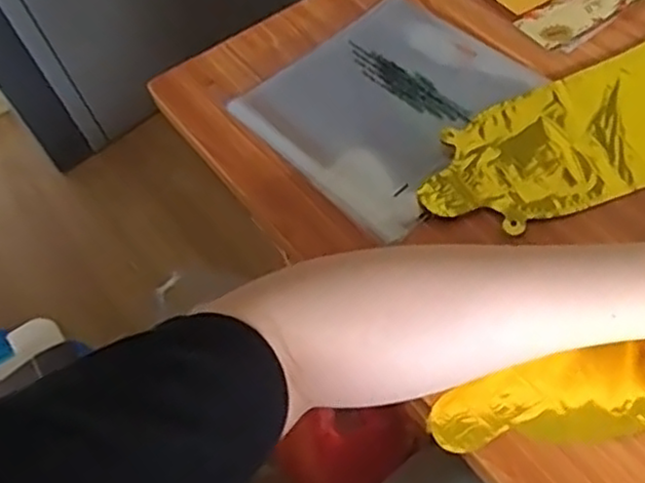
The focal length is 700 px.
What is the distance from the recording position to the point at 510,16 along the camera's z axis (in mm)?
604

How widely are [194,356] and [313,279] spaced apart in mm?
82

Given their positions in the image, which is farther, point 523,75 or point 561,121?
point 523,75

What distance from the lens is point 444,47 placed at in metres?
0.611

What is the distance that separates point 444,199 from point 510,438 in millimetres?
176

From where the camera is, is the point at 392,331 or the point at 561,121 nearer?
the point at 392,331

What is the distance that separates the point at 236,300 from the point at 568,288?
0.190m

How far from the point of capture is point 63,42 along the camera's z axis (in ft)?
5.424

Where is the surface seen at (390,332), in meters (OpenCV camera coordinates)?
(0.040, 0.052, 0.401)

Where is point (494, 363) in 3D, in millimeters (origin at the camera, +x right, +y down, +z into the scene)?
(99, 70, 397)

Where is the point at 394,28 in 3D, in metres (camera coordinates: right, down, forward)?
(0.065, -0.192, 0.617)

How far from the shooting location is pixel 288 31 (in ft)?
2.174

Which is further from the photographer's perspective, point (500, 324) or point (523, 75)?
point (523, 75)

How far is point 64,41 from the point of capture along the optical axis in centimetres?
165.3

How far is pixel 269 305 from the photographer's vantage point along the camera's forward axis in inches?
16.21

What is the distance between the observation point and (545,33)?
0.576 m

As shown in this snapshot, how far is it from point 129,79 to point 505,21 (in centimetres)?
132.7

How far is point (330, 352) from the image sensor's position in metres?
0.405

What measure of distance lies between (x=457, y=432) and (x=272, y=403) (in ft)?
0.364

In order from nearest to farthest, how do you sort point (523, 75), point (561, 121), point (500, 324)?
point (500, 324) < point (561, 121) < point (523, 75)

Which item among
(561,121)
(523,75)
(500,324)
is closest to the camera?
(500,324)

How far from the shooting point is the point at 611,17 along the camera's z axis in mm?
581

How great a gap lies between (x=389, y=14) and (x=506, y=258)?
0.312m
